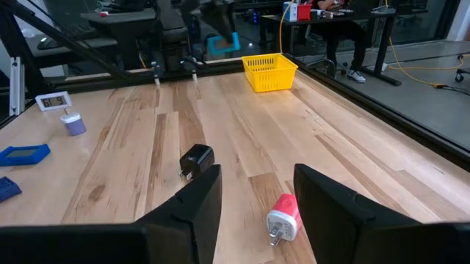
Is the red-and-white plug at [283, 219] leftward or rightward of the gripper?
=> right
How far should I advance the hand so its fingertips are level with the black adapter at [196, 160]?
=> 18.1 cm
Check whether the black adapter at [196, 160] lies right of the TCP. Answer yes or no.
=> no
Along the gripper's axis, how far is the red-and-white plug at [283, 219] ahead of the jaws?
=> 8.2 cm
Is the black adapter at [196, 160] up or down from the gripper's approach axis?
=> down
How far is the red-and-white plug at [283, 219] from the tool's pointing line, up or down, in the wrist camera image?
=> down: 9.8 cm
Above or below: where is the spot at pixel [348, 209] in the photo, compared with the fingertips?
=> below
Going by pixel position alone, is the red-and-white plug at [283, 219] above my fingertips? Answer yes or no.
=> no
